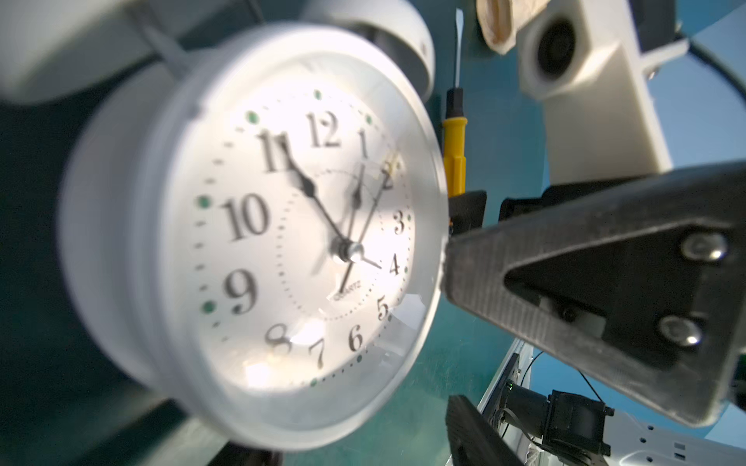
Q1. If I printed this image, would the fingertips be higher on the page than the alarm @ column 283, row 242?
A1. No

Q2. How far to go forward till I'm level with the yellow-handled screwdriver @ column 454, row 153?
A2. 14.1 cm

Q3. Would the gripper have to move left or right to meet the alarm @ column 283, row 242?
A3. Left

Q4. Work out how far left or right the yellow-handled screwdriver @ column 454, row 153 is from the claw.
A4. Right: 6.4 cm

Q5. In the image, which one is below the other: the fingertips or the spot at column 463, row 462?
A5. The spot at column 463, row 462

